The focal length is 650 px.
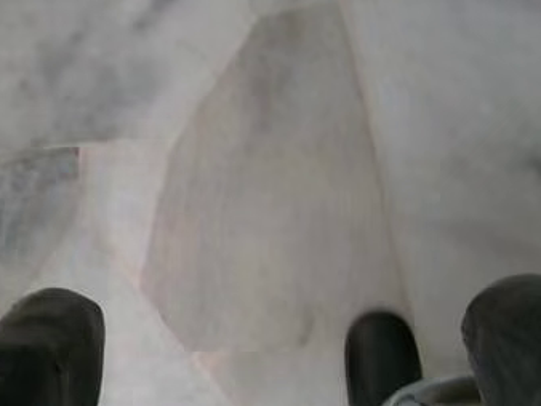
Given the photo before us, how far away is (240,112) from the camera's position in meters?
0.647

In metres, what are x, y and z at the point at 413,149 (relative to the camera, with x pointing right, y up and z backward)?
(0.134, 0.049, -0.630)

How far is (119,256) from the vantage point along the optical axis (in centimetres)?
64.1

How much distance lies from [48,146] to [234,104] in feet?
0.632

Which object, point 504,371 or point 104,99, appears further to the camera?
point 104,99

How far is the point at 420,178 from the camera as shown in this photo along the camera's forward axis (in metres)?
0.627

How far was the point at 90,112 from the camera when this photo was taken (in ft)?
2.163

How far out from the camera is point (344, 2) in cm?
65.1

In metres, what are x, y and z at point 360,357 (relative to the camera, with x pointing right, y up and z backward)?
(0.085, -0.145, -0.605)

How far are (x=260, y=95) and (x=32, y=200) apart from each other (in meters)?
0.251

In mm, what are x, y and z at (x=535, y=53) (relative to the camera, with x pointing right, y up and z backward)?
(245, 137, -633)

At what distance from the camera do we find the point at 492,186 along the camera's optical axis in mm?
621

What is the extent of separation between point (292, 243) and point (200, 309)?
110 mm

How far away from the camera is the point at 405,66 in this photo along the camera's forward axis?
2.099 ft

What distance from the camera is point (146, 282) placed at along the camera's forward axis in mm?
637

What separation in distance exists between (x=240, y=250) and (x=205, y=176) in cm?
8.0

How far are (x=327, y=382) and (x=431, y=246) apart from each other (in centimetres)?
16.2

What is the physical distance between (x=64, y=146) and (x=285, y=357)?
30.5 cm

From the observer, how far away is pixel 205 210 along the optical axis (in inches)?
25.18

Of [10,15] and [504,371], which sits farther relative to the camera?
[10,15]

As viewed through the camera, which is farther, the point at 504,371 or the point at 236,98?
the point at 236,98
